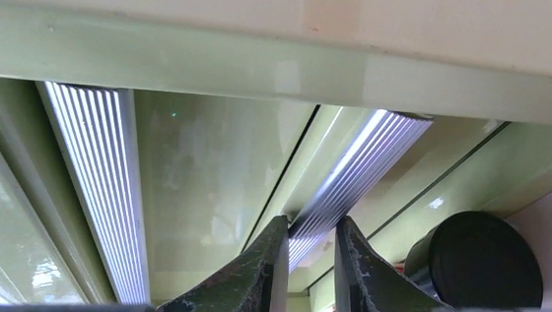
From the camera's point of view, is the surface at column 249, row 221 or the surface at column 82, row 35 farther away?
The surface at column 249, row 221

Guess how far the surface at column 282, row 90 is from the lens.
Around 7.7 centimeters

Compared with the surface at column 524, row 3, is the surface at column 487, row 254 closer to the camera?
No

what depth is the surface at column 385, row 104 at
Around 8.3 centimeters

